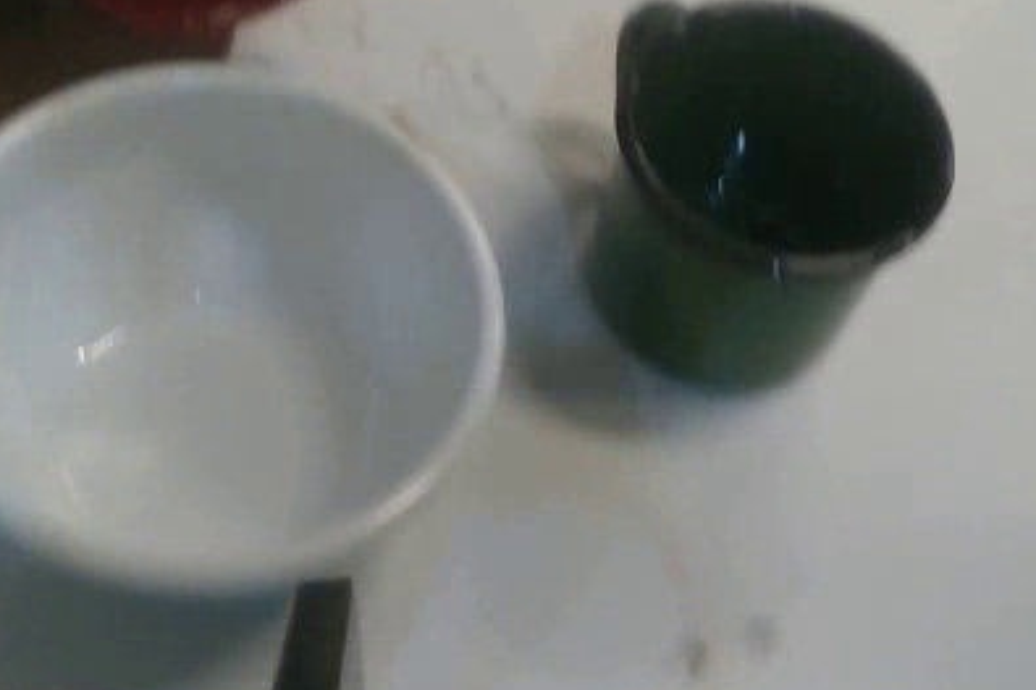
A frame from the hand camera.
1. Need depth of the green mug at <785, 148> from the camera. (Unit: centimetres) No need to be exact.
46 centimetres.
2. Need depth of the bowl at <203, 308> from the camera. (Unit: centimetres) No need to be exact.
45 centimetres.
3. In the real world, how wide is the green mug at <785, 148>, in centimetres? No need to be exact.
8 centimetres.
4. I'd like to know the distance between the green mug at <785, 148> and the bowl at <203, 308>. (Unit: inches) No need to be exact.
7 inches.
